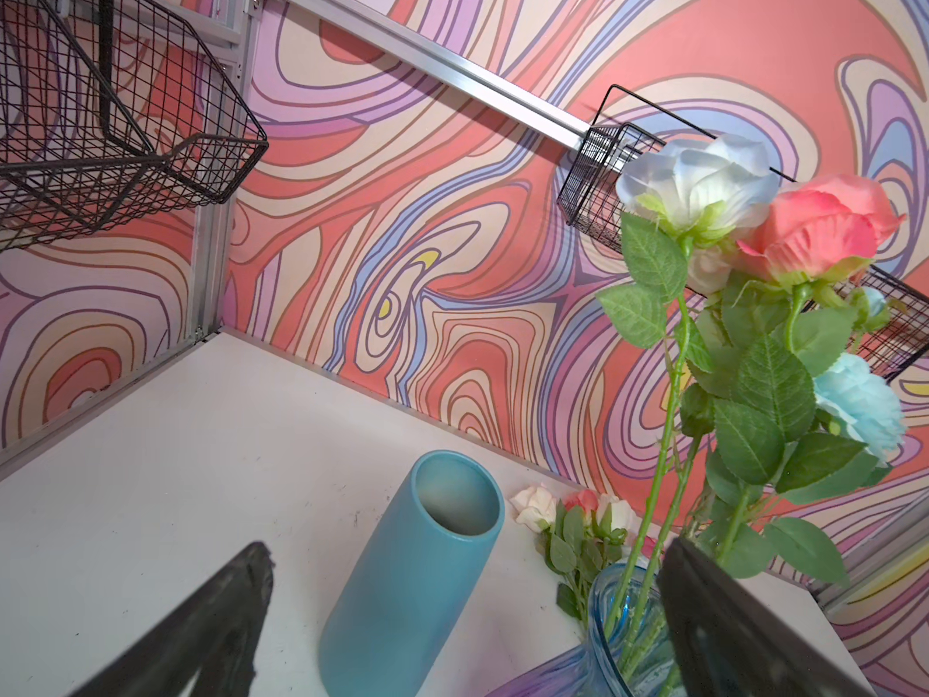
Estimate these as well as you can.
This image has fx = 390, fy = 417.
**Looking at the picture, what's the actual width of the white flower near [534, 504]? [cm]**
6 centimeters.

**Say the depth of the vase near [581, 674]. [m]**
0.25 meters.

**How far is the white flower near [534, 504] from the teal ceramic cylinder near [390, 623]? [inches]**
12 inches.

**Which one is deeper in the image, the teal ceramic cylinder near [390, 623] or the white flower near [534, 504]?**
The white flower.

